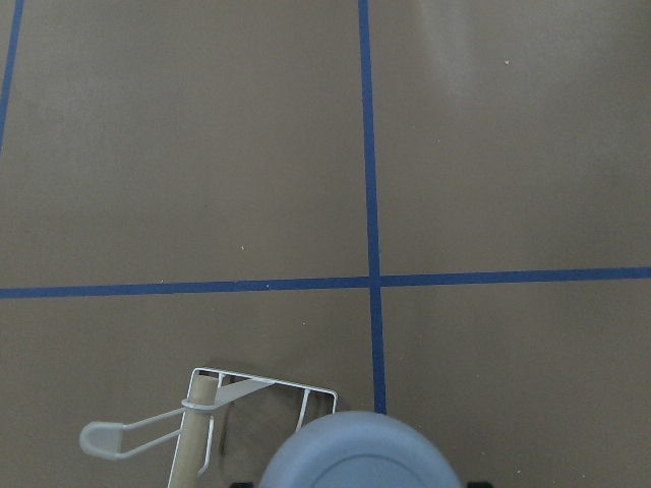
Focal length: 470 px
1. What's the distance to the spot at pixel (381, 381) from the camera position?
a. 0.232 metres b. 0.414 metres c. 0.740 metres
b. 0.414 metres
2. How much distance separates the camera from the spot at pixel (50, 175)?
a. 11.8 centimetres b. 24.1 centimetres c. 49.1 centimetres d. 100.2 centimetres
c. 49.1 centimetres
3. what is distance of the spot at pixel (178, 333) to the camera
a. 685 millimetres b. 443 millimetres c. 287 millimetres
b. 443 millimetres
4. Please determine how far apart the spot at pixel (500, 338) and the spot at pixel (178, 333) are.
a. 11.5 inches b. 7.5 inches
a. 11.5 inches
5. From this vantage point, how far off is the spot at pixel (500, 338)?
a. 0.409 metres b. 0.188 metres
a. 0.409 metres
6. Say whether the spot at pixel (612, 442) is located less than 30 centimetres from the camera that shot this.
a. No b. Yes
a. No
